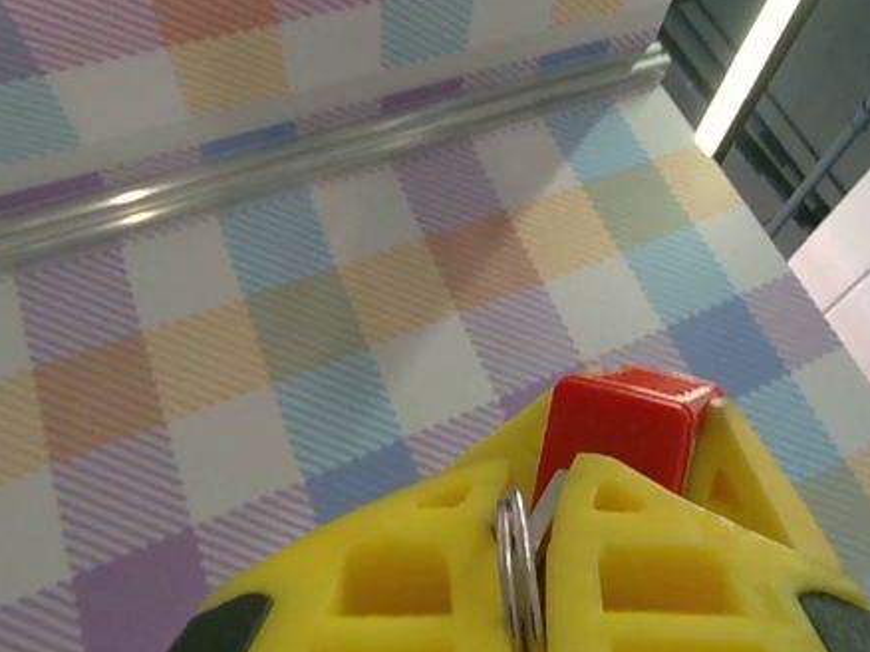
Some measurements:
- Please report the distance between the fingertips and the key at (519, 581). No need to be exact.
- 25 mm.
